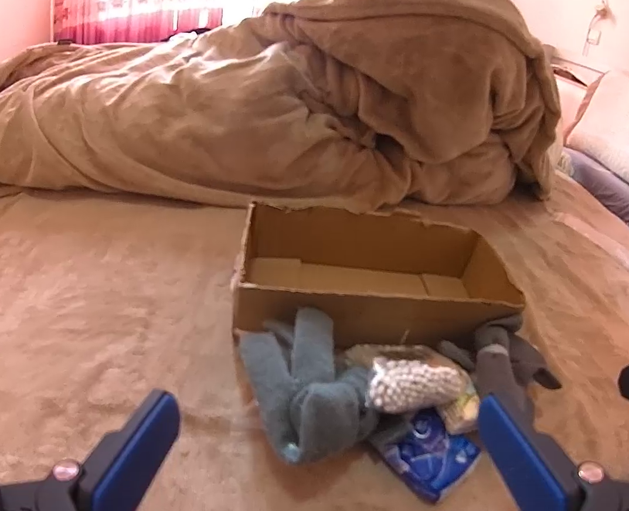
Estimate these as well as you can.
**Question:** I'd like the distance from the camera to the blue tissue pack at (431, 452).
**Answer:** Approx. 8.5 inches.

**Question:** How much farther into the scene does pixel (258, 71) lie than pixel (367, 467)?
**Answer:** Approx. 8.2 inches.

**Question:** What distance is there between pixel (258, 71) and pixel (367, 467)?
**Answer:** Approx. 18.0 inches.

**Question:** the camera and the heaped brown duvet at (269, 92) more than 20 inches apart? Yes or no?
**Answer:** No.

